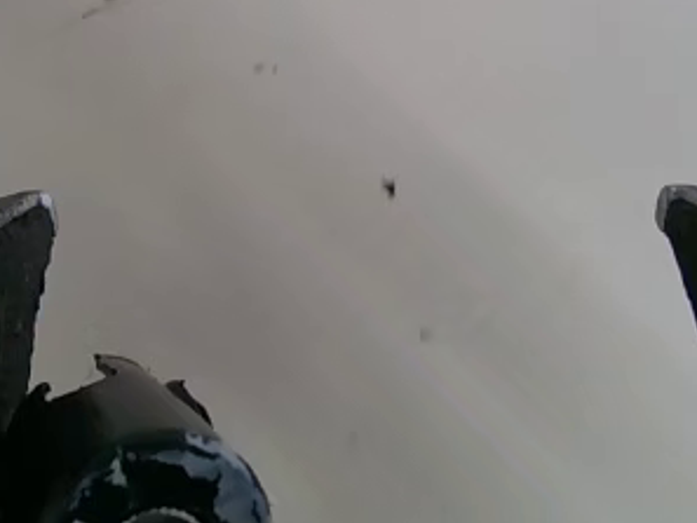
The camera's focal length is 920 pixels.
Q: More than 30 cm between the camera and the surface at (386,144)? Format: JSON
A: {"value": false}
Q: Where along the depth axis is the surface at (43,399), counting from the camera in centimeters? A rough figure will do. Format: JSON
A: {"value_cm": 9}
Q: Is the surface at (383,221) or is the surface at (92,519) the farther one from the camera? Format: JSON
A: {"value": "surface at (383,221)"}
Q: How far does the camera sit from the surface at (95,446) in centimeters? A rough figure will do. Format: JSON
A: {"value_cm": 7}
